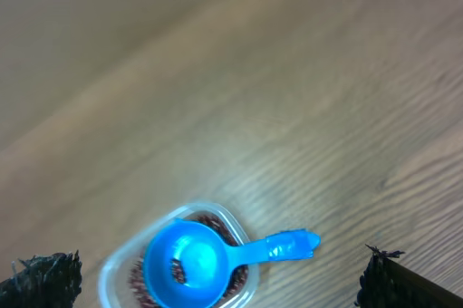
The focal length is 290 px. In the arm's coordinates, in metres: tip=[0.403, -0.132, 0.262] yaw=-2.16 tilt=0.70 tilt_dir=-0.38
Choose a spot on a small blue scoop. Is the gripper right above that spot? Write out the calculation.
Small blue scoop: at (187, 241)
Spot straight below the gripper: (259, 249)
Error right in the picture ~ -0.085 m
Error up in the picture ~ 0.006 m
Picture right, in the arm's axes = (cos(yaw), sin(yaw)) = (cos(-2.16), sin(-2.16)) = (-0.556, -0.831)
Picture up, in the arm's axes = (-sin(yaw), cos(yaw)) = (0.831, -0.556)
Move = error right * picture right + error up * picture up = -0.085 * (-0.556, -0.831) + 0.006 * (0.831, -0.556) = (0.052, 0.067) m
Target = tip + move = (0.403, -0.132) + (0.052, 0.067) = (0.455, -0.065) m
Length of the move = sqrt(0.052**2 + 0.067**2) = 0.085 m
Lined up (within 0.02 m)? 0.085 >= 0.02, so no
